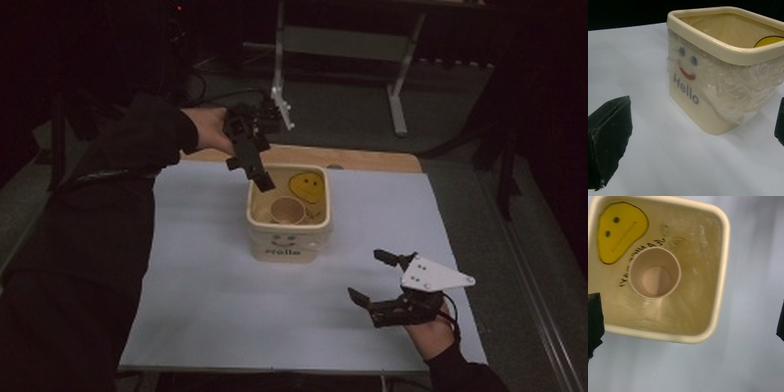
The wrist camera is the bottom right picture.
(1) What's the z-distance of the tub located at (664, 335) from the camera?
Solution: Approx. 7.4 inches
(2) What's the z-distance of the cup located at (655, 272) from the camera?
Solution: Approx. 12.5 inches
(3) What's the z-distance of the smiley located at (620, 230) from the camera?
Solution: Approx. 9.3 inches
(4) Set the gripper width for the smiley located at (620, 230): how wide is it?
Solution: Approx. 2.7 inches
